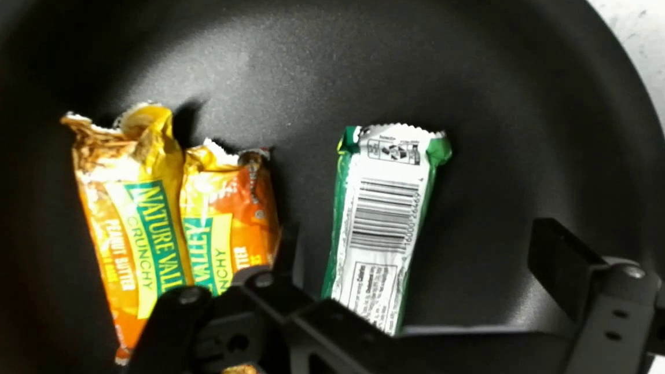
the surface at column 201, row 296 observed depth = 10.6 cm
the surface at column 579, row 128-to-surface at column 194, row 93 depth gap = 3.2 cm
the surface at column 149, row 69 camera range = 19.0 cm
the surface at column 45, row 342 depth (from camera) = 20.0 cm
the surface at column 421, row 70 range from camera = 18.7 cm
depth reading for the surface at column 401, row 274 = 19.2 cm
